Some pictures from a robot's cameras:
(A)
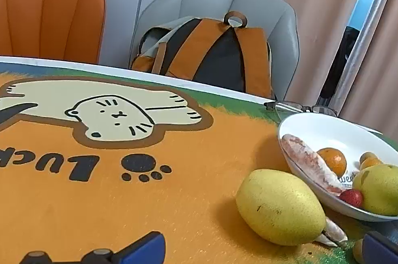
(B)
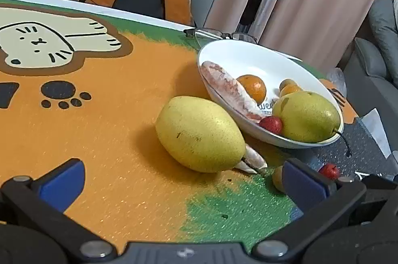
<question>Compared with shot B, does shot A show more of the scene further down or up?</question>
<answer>up</answer>
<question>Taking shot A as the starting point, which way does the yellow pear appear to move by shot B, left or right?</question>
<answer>left</answer>
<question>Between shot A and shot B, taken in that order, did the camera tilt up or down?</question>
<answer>down</answer>
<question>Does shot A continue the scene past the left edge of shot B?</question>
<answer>yes</answer>
